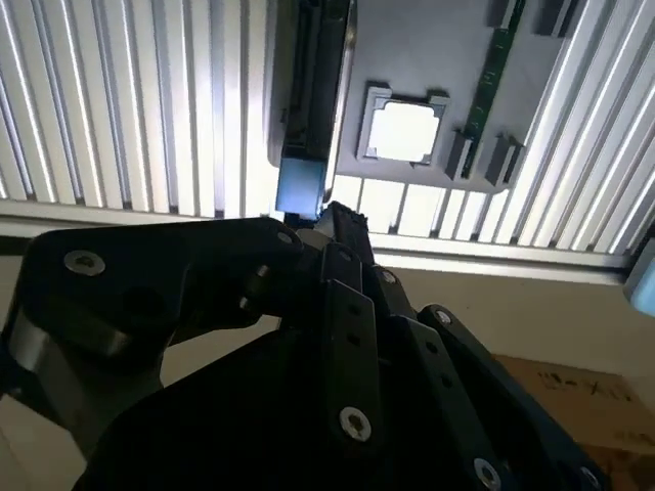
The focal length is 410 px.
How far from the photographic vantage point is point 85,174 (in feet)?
1.108

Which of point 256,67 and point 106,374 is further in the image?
point 256,67

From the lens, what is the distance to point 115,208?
0.357 metres

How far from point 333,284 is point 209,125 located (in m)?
0.259

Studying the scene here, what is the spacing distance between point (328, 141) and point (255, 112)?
162 mm

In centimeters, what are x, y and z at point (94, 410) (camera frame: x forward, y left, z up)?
(6.2, 3.6, -2.6)

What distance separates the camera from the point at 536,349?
1.322m

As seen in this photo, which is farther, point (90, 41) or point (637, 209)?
point (637, 209)

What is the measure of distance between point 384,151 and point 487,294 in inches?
42.28

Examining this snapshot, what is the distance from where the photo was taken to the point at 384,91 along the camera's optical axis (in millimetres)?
294

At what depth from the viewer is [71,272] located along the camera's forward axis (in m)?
0.070

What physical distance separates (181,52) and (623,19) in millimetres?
318

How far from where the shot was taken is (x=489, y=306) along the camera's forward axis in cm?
126.2

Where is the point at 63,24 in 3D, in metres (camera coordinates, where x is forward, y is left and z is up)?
(0.280, 0.182, 0.153)

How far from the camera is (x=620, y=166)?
1.139 feet

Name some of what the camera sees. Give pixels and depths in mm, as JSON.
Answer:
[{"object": "whitish square chip", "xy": [404, 134], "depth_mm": 305}]

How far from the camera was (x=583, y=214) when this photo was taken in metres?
0.373
